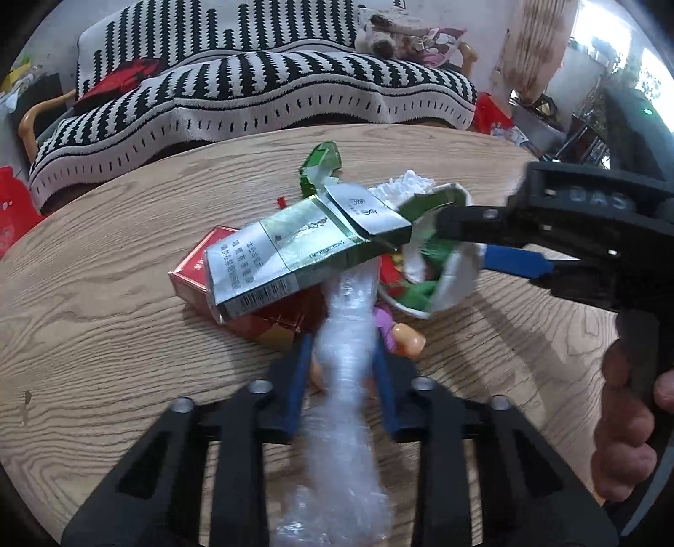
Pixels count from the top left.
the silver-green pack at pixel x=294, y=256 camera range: 117 mm
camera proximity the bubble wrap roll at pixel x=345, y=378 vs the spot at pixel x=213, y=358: the bubble wrap roll at pixel x=345, y=378
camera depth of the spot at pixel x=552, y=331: 168 mm
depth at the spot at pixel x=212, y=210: 210 mm
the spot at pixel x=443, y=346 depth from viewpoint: 157 mm
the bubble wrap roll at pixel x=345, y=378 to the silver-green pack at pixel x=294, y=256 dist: 59 mm
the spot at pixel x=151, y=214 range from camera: 203 mm
